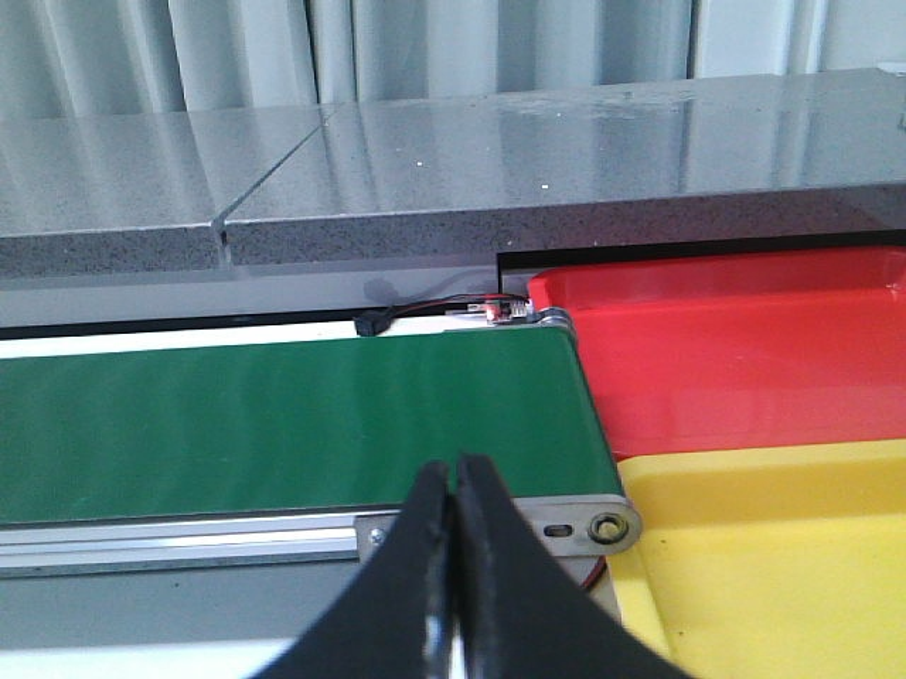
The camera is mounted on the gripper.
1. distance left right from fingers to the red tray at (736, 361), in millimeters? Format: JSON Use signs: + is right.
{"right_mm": 199}
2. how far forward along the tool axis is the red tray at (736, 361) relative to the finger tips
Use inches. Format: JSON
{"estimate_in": 13.5}
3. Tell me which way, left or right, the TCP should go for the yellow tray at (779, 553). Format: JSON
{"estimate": "right"}
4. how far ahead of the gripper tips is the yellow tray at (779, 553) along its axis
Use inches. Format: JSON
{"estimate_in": 6.5}
